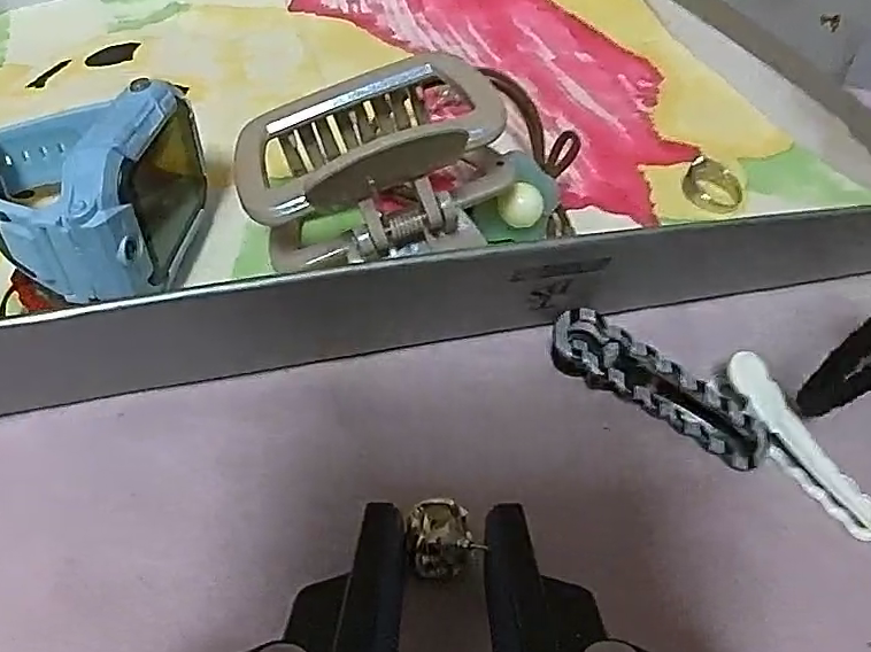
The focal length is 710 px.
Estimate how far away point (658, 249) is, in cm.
15.4
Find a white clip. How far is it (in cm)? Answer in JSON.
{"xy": [804, 462], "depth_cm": 15.2}
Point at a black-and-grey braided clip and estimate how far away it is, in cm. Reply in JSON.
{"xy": [649, 387], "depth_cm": 15.5}
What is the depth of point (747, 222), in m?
0.155
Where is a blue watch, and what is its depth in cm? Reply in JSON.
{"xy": [86, 203], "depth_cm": 12.5}
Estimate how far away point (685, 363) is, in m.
0.170
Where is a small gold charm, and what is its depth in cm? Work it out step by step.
Position in the image: (442, 542)
Endpoints: (435, 499), (444, 580)
Apparent size = √((444 - 435)² + (580 - 499)²) = 81 px
True size ≈ 1.5 cm
Distance from the camera = focal length · true size / apparent size = 710 · 1.5 / 81 = 13.1 cm
